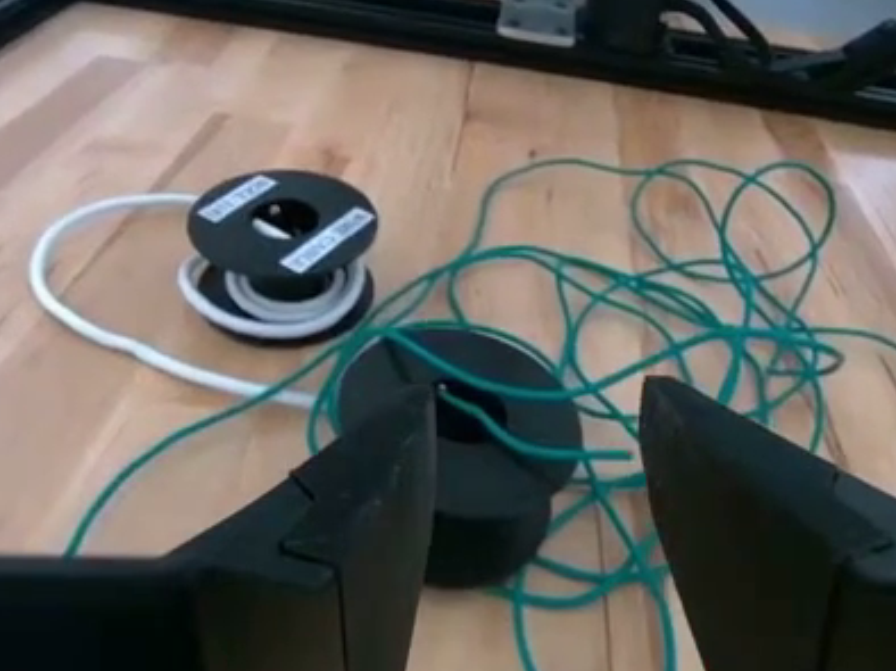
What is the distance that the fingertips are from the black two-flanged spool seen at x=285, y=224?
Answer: 19.2 cm
